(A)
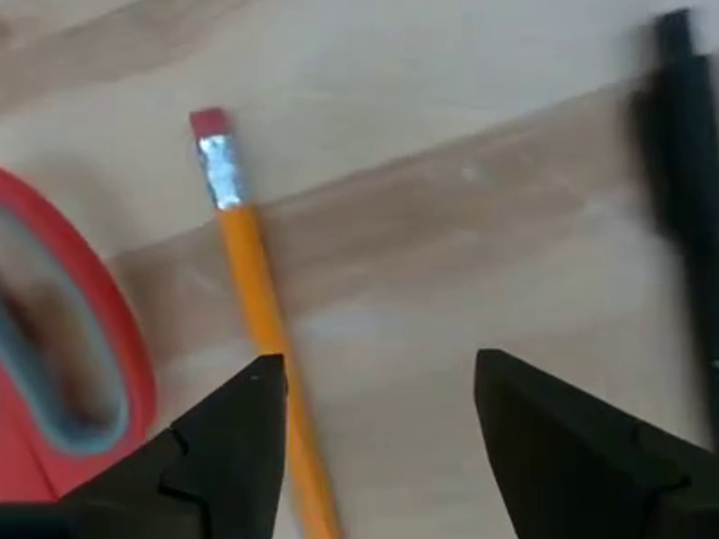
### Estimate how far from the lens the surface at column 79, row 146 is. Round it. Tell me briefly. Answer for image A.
Somewhere near 12 cm.

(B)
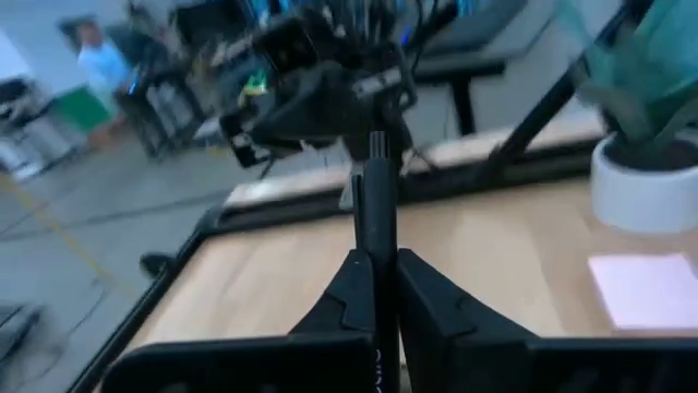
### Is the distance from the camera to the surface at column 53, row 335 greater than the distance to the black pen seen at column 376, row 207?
Yes

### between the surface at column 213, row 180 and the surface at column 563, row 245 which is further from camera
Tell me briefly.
The surface at column 213, row 180 is more distant.

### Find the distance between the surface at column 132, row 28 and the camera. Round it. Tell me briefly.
Looks like 352 cm.

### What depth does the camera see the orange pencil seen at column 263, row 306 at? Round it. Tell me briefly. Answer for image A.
Approximately 12 cm.

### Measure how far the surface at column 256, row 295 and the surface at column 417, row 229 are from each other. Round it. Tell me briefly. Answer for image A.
The distance is about 4 cm.

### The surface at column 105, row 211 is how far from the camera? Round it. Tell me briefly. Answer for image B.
It's roughly 340 cm from the lens.

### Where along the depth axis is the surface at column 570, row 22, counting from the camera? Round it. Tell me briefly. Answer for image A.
Around 11 cm.

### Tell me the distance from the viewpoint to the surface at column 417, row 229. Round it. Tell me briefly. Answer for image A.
Estimated at 12 cm.

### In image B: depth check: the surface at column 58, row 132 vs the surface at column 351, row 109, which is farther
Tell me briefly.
The surface at column 58, row 132 sits farther back.

